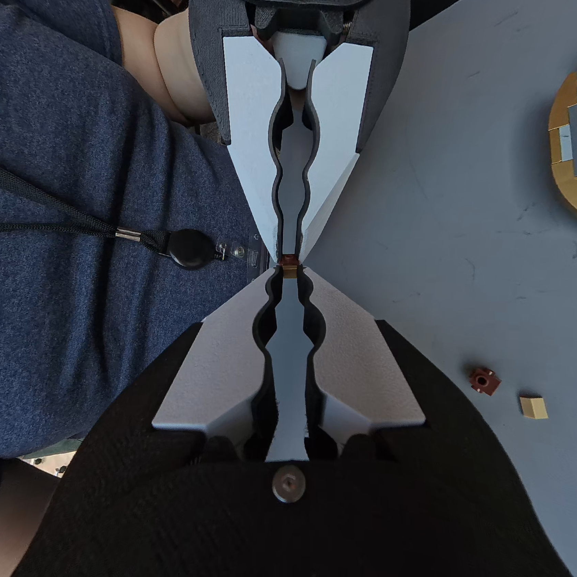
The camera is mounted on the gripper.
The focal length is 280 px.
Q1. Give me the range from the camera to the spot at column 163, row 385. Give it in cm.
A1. The spot at column 163, row 385 sits about 7.4 centimetres away.

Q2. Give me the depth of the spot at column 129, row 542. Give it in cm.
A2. Looks like 4.3 centimetres.

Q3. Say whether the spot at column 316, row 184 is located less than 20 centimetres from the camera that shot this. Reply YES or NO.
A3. YES

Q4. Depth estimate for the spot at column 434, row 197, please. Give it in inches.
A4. Looks like 6.4 inches.

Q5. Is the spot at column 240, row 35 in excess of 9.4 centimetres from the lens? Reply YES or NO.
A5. YES

